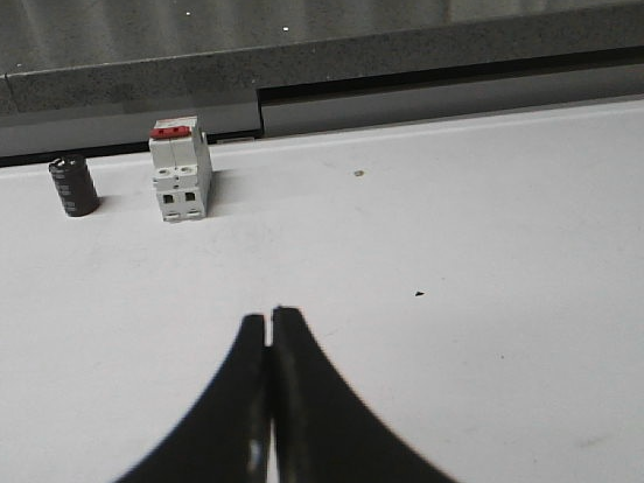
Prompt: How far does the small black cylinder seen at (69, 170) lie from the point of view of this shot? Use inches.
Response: 18.8 inches

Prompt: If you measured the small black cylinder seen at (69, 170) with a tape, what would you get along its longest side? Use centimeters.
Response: 5.2 centimeters

